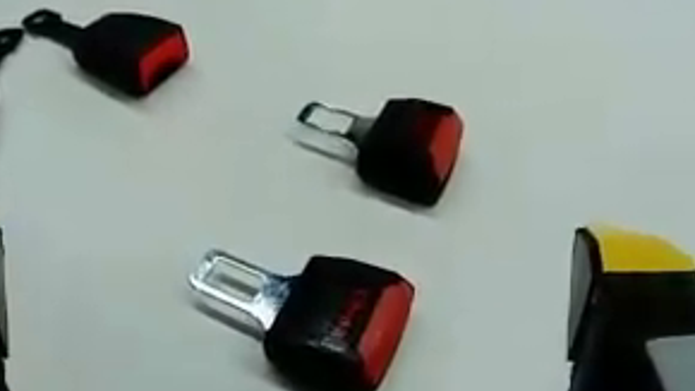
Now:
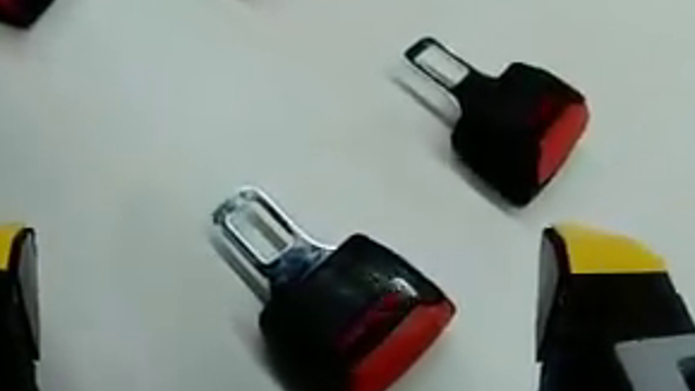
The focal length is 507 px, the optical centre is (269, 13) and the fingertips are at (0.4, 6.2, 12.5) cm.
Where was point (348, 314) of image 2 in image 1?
[331, 317]
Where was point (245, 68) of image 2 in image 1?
[167, 163]
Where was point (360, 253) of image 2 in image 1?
[322, 269]
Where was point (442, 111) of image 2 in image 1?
[341, 155]
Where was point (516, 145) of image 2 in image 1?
[411, 160]
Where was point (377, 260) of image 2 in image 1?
[339, 269]
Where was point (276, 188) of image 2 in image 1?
[230, 244]
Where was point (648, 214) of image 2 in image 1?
[553, 190]
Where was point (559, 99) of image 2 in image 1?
[434, 116]
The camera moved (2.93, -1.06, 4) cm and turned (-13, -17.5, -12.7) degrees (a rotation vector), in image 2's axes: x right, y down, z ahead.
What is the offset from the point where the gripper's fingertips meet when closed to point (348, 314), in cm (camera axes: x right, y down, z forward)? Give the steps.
Match in image 1: (331, 317)
Lens distortion: significant, but it mostly cancels in the depth
Corrected for the turn = (331, 317) rotated by (13, 17.5, 12.7) degrees = (427, 213)
Disparity in y = 213 - 314 = -101 px
Pixels from centre = 213 - 13 = 200 px
Depth = (focal length × move down - pixels from centre × move ahead) / disparity = (507 × (-1.06) - 200 × 4) / (-101) = (-537.42 - 800) / (-101) = -1337.42 / (-101) = 13.2 cm
Right of the camera ≈ 2.4 cm
Down from the camera ≈ 9.0 cm
Offset = (right, down, depth) - fingertips = (2.4, 9.0, 13.2) - (0.4, 6.2, 12.5) = (2.0, 2.8, 0.7) cm
Would closing now pinch that exact spot? no
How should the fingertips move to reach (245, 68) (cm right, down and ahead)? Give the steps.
Match in image 1: (167, 163)
Lens distortion: too large to triangulate
Depth by eye ≈ 23.9 cm
Right of the camera = (x - centre x) × depth / focal length = (245 - 269) × 23.9 / 507 = -1.1 cm
Down from the camera = (y - centre y) × depth / focal length = (68 - 13) × 23.9 / 507 = 2.6 cm
Offset = (right, down, depth) - fingertips = (-1.1, 2.6, 23.9) - (0.4, 6.2, 12.5) = (-1.5, -3.6, 11.4) cm
Would closing now pinch that exact spot? no
